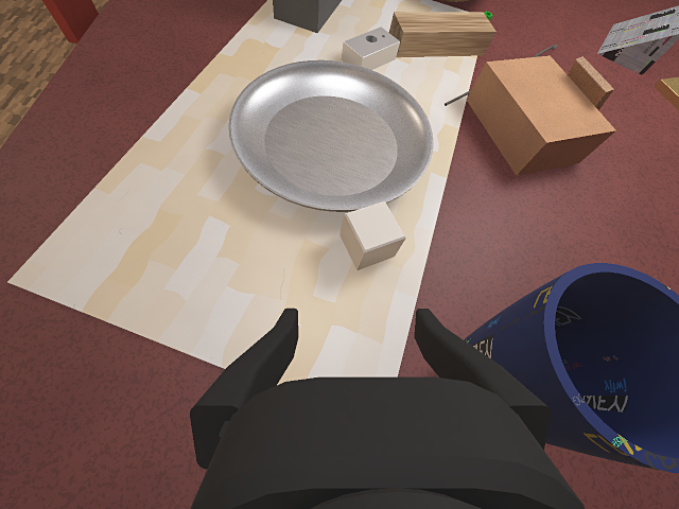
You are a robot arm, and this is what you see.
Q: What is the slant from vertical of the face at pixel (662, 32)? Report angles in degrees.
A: About 51°
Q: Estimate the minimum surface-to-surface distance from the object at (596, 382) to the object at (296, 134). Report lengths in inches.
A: About 5.0 inches
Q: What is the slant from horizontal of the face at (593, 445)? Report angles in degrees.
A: About 88°
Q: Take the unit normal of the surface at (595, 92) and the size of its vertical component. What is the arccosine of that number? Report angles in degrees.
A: About 71°
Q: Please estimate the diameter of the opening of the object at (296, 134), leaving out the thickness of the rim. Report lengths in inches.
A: About 7.9 inches
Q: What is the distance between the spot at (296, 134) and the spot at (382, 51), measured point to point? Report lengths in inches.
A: About 6.6 inches
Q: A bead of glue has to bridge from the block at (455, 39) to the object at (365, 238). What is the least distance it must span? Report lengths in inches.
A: About 10.5 inches
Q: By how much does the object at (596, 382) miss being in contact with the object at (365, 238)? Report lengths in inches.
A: About 3.4 inches
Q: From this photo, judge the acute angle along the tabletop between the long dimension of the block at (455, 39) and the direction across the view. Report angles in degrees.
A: About 12°
